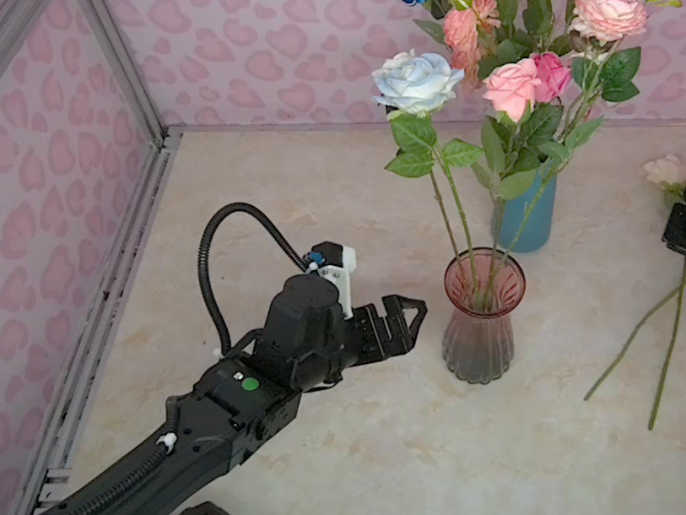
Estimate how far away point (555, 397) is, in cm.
89.2
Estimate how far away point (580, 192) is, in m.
1.139
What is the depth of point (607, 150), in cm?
119.6
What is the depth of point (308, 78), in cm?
118.5
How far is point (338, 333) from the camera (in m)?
0.698
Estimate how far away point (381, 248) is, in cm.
105.8
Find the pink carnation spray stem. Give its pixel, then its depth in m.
(464, 26), 0.763 m
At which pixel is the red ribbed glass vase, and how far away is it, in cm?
(483, 285), 82.2 cm
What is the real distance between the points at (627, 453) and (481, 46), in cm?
57.5
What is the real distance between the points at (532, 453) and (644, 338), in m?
0.248
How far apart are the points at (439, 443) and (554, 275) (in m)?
0.324
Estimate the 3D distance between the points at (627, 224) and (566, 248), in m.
0.123
